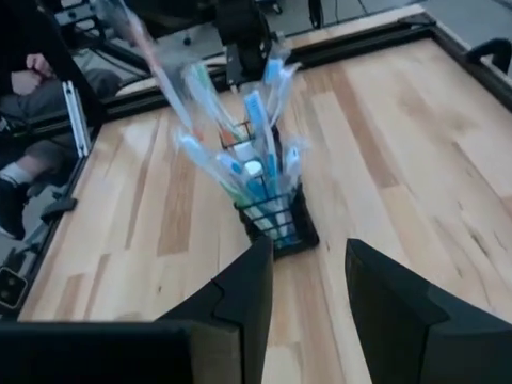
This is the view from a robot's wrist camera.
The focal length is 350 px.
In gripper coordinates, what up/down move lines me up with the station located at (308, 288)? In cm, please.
It's 18.0 cm down.
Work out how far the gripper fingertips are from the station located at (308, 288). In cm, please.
Looks like 29.3 cm.
